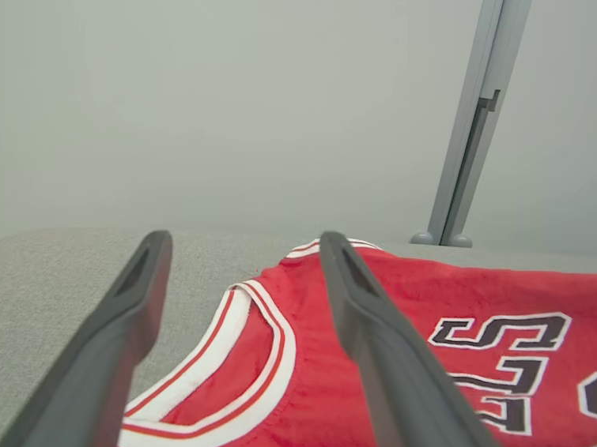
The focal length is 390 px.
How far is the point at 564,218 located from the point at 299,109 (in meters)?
0.51

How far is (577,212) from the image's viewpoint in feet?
2.38

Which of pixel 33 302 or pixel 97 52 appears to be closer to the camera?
pixel 33 302

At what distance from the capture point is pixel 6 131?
66.2 cm

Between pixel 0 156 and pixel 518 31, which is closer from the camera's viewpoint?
pixel 518 31

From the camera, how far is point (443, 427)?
0.06 m

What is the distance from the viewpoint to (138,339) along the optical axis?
7.6 cm

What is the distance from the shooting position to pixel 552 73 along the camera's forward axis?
0.62 m

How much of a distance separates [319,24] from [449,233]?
0.44 m

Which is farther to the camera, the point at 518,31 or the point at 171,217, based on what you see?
the point at 171,217

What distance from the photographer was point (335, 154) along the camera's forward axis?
678 mm

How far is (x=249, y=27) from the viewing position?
59.0 cm

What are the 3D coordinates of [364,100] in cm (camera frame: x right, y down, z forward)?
(10.7, -20.0, 64.0)

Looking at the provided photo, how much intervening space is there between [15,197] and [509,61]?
922mm

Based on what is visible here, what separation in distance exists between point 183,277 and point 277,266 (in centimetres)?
8.6

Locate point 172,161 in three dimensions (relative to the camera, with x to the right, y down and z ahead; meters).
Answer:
(-0.229, -0.113, 0.686)

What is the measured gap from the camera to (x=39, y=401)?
57 millimetres

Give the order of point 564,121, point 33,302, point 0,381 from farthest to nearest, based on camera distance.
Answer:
point 564,121
point 33,302
point 0,381

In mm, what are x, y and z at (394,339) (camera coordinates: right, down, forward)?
(17, 21, 73)

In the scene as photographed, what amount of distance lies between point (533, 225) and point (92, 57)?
0.83 m

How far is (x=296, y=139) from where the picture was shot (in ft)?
2.19

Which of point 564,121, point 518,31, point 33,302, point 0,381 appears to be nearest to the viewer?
point 0,381
